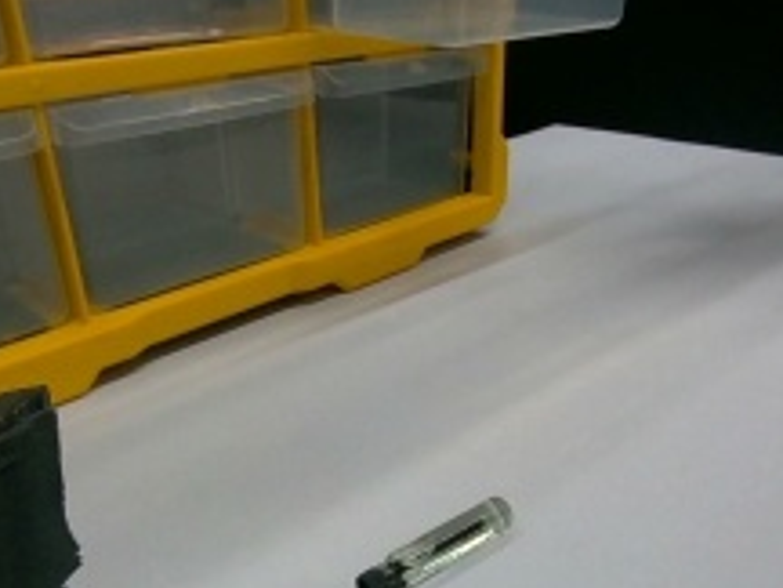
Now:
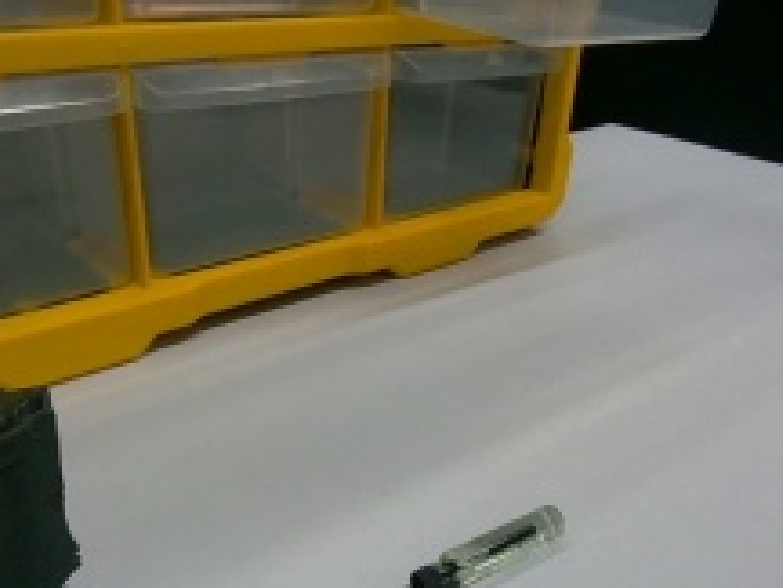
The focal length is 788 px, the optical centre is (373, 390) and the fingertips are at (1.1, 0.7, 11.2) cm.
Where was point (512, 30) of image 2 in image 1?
[429, 36]
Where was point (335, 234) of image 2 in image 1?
[276, 253]
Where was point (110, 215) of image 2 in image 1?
[43, 256]
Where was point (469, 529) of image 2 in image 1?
[415, 528]
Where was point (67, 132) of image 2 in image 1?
out of view
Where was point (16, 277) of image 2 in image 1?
out of view
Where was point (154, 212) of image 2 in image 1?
[86, 248]
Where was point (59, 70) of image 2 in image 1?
out of view
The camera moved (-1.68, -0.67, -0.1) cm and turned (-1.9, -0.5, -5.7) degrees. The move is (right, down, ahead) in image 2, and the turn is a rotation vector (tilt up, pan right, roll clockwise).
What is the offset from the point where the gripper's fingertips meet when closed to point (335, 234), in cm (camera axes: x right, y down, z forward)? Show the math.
Same point in image 1: (276, 253)
Lens distortion: small
Corrected for the turn = (276, 253) rotated by (1.9, 0.5, 5.7) degrees = (298, 217)
Shift in x = 298 - 335 = -37 px
Pixels from centre = 298 - 373 = -75 px
Depth = (focal length × move right - pixels from centre × move ahead) / shift = (788 × (-1.68) - (-75) × (-0.1)) / (-37) = (-1323.84 - 7.5) / (-37) = -1331.34 / (-37) = 36.0 cm
Right of the camera = (x - centre x) × depth / focal length = (335 - 373) × 36.0 / 788 = -1.7 cm
Down from the camera = (y - centre y) × depth / focal length = (234 - 390) × 36.0 / 788 = -7.1 cm
From the fingertips = (right, down, depth) - fingertips = (-1.7, -7.1, 36.0) - (1.1, 0.7, 11.2) = (-2.8, -7.8, 24.8) cm
If I closed now, would that point be between the fingertips? no
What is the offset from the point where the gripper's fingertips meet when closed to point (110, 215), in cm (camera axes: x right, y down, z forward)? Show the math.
Same point in image 1: (43, 256)
Lens distortion: small
Corrected for the turn = (43, 256) rotated by (1.9, 0.5, 5.7) degrees = (65, 198)
Shift in x = 65 - 110 = -45 px
Pixels from centre = 65 - 373 = -308 px
Depth = (focal length × move right - pixels from centre × move ahead) / shift = (788 × (-1.68) - (-308) × (-0.1)) / (-45) = (-1323.84 - 30.8) / (-45) = -1354.64 / (-45) = 30.1 cm
Right of the camera = (x - centre x) × depth / focal length = (110 - 373) × 30.1 / 788 = -10.0 cm
Down from the camera = (y - centre y) × depth / focal length = (215 - 390) × 30.1 / 788 = -6.7 cm
From the fingertips = (right, down, depth) - fingertips = (-10.0, -6.7, 30.1) - (1.1, 0.7, 11.2) = (-11.1, -7.4, 18.9) cm
If I closed now, would that point be between the fingertips? no
